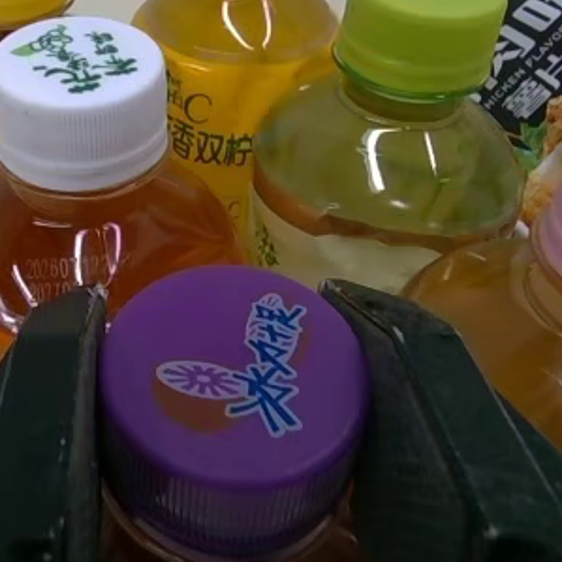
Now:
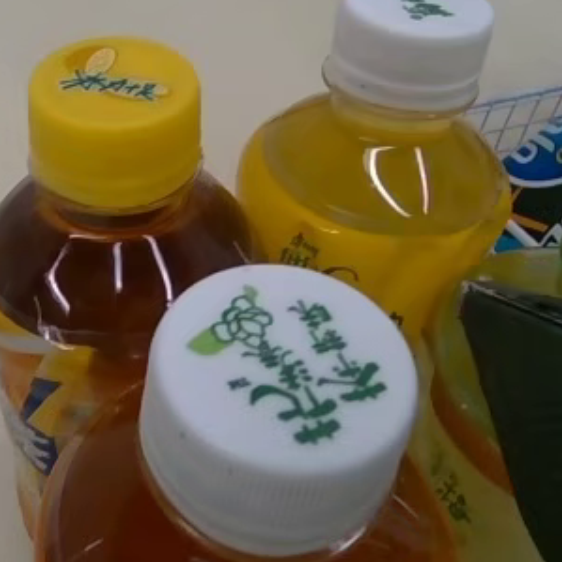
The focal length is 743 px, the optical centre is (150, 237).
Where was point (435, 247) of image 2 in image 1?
[273, 76]
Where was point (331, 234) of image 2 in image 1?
[192, 67]
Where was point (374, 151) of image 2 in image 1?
[227, 1]
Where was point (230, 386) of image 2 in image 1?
[33, 69]
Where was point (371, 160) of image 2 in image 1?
[224, 8]
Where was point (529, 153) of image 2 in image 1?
hidden
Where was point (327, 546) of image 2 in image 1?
[104, 179]
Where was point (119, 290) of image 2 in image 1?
hidden
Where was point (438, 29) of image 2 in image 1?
out of view
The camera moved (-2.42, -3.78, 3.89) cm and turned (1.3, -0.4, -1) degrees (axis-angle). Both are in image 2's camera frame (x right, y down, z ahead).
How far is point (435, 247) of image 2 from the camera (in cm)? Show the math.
Match in image 1: (273, 76)
Lens distortion: small
Without the rotation = (273, 76) rotated by (-1.3, 0.4, 1) degrees = (280, 96)
Shift in x = 280 − 435 = -155 px
Pixels from centre = 280 − 150 = 130 px
Depth = (focal length × move right − pixels from centre × move ahead) ÷ shift = (743 × (-2.42) − 130 × 3.89) ÷ (-155) = (-1798.06 − 505.7) ÷ (-155) = -2303.76 ÷ (-155) = 14.9 cm
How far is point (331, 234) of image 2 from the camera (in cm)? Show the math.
Match in image 1: (192, 67)
Lens distortion: small
Without the rotation = (192, 67) rotated by (-1.3, 0.4, 1) degrees = (200, 85)
Shift in y = 85 − 234 = -149 px
Pixels from centre = 85 − 237 = -152 px
Depth = (focal length × move down − pixels from centre × move ahead) ÷ shift = (743 × (-3.78) − (-152) × 3.89) ÷ (-149) = (-2808.54 − (-591.28)) ÷ (-149) = -2217.26 ÷ (-149) = 14.9 cm
